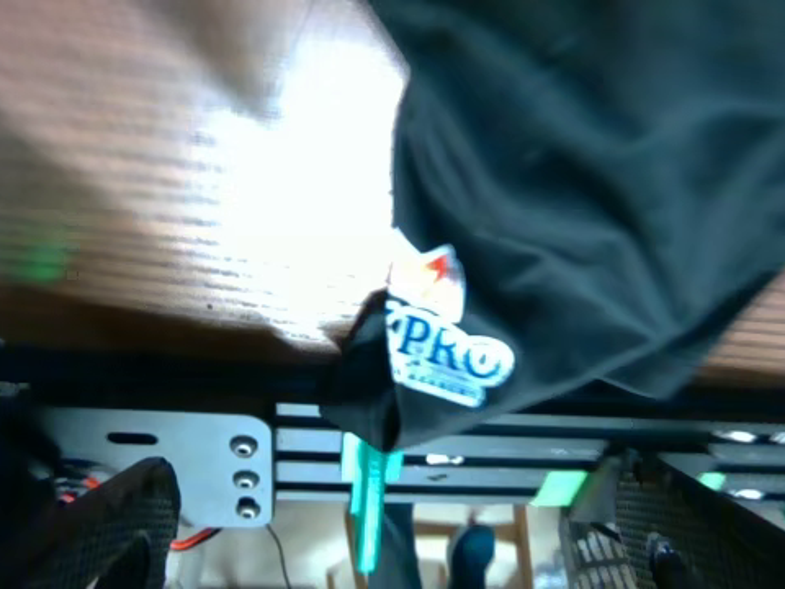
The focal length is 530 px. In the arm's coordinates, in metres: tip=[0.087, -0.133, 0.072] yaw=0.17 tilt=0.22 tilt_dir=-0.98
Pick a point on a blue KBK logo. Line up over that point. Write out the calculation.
Blue KBK logo: pixel (450, 365)
Where the gripper would land: (371, 235)
Gap right in the image: about 0.023 m
Gap up in the image: about -0.033 m
Image right, in the arm's axes = (cos(yaw), sin(yaw)) = (cos(0.17), sin(0.17)) = (0.986, 0.169)
Image up, in the arm's axes = (-sin(yaw), cos(yaw)) = (-0.169, 0.986)
Move = gap right * image right + gap up * image up = 0.023 * (0.986, 0.169) + (-0.033) * (-0.169, 0.986) = (0.028, -0.029) m
New position = tip + move = (0.087, -0.133) + (0.028, -0.029) = (0.115, -0.162) m
Distance to move = sqrt(0.028^2 + (-0.029)^2) = 0.040 m
Lined up already (within 0.02 m)? 0.040 >= 0.02, so no
